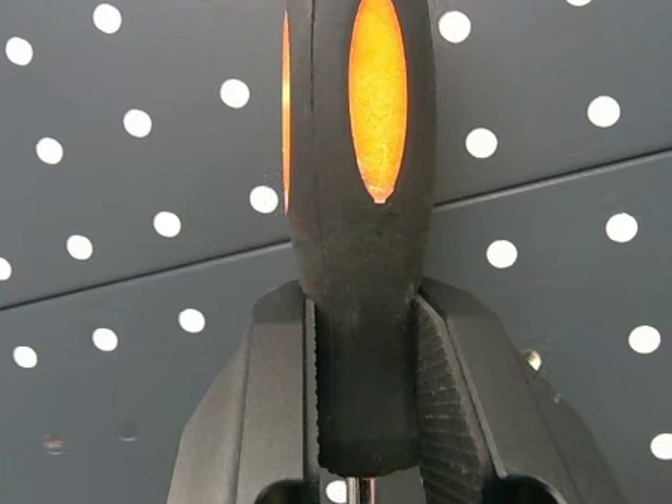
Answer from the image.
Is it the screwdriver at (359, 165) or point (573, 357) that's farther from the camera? Point (573, 357)
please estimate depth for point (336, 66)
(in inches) 3.1 in
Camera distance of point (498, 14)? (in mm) 123 mm
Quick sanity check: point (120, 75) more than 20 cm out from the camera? No
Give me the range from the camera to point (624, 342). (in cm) 12.9 cm
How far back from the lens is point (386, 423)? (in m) 0.083 m
